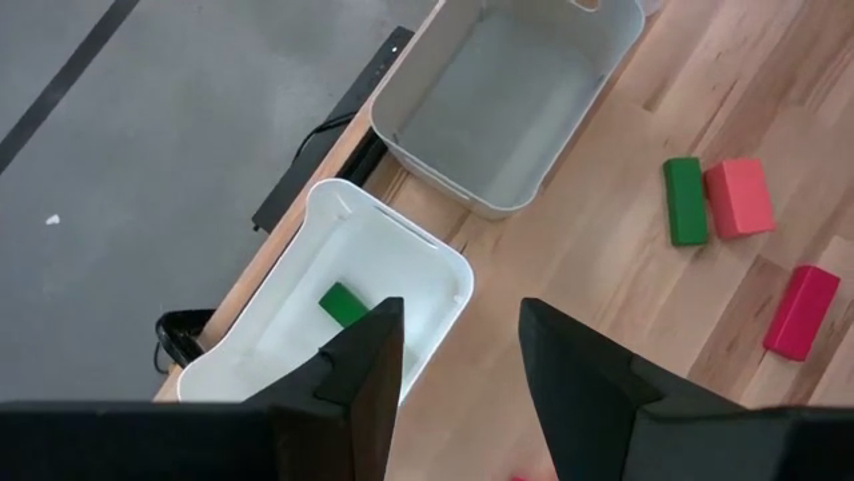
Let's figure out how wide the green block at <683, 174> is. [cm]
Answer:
2.9 centimetres
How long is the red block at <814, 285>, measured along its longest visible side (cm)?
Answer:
7.5 centimetres
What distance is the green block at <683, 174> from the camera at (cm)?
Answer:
36.1 centimetres
